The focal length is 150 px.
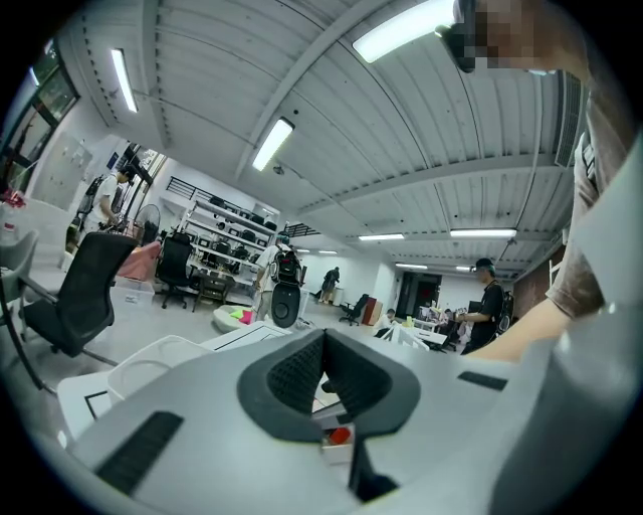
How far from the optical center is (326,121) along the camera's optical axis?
149.2 cm

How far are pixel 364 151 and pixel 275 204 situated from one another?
2.602 metres

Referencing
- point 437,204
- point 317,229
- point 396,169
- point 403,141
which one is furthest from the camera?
point 317,229

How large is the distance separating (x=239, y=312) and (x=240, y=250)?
1.396 m

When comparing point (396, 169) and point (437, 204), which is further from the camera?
point (437, 204)

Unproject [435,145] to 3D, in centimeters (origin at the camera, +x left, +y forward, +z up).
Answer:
(-134.4, 131.6, 131.4)

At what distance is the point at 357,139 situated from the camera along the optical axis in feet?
5.418

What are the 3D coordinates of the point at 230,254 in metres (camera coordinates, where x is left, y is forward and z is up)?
(1.865, 2.804, 0.012)

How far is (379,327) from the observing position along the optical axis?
11.212ft

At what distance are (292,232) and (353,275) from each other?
2.727m

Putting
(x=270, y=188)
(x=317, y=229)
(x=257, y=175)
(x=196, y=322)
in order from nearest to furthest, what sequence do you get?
1. (x=196, y=322)
2. (x=257, y=175)
3. (x=270, y=188)
4. (x=317, y=229)

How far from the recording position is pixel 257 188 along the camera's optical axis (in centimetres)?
337.2

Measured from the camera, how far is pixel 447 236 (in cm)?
301.7

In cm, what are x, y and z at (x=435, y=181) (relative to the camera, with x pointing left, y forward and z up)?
(-153.6, 166.3, 100.8)

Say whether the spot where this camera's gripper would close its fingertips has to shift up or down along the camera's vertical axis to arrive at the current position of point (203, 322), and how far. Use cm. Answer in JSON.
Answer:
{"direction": "down", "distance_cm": 89.0}

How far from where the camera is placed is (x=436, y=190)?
1.979m

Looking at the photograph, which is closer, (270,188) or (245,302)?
(245,302)

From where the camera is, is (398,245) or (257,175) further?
(398,245)

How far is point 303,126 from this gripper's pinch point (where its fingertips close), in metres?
2.325

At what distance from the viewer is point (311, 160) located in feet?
7.399

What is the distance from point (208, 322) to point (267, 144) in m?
2.571

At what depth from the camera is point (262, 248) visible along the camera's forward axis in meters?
3.204

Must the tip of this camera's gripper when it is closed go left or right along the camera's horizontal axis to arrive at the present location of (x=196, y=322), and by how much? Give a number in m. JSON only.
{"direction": "left", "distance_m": 1.733}

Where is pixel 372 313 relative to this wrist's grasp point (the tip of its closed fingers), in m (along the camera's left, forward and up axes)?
(-1.650, 4.639, -1.878)

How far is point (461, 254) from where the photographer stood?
3632 mm

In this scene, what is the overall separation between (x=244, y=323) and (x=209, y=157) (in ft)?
10.941

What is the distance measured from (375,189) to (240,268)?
10.549 feet
